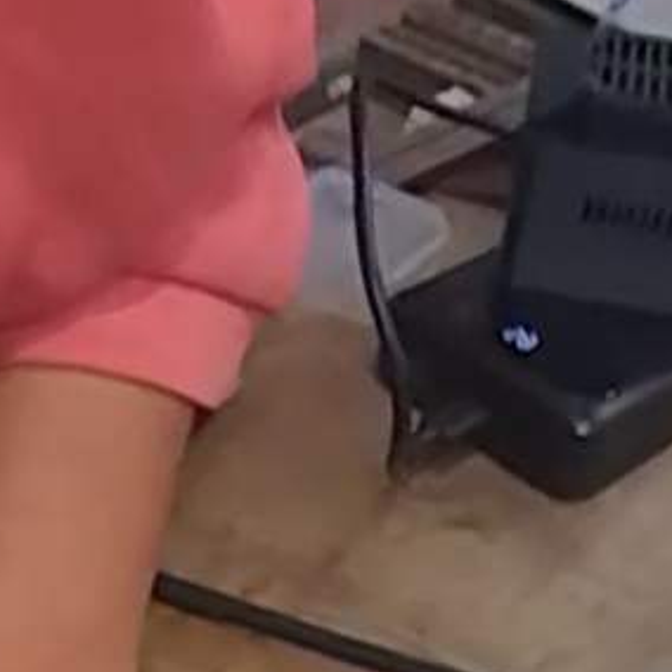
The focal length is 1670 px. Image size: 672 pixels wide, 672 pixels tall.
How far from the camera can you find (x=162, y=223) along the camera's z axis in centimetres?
32.6

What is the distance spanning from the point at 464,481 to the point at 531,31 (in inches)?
8.06

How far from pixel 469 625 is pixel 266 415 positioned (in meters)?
0.083

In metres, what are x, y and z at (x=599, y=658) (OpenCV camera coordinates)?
(0.059, 0.072, 0.365)

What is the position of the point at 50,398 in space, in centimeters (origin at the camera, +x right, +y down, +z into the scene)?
(-5.4, 1.2, 32.4)

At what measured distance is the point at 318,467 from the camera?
40.8 centimetres

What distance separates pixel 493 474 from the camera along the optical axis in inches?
16.30

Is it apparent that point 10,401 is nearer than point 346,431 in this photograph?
Yes

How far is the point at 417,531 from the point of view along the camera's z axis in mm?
394

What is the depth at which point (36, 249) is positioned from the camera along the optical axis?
0.302 meters

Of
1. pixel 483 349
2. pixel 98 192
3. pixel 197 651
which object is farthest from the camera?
pixel 483 349

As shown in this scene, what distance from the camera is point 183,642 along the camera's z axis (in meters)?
0.360

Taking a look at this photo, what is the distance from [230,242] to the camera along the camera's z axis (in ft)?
1.159

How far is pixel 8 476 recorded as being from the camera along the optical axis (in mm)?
315

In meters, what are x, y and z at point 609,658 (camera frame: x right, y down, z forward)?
(0.061, 0.072, 0.365)

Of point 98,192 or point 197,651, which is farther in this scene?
point 197,651

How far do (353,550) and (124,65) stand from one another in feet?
0.466

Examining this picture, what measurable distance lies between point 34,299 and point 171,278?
3.8 cm

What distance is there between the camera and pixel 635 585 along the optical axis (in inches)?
15.05

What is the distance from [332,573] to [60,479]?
0.084m

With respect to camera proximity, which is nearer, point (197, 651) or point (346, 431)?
point (197, 651)

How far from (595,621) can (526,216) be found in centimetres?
10.9

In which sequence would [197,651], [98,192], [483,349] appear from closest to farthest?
[98,192], [197,651], [483,349]
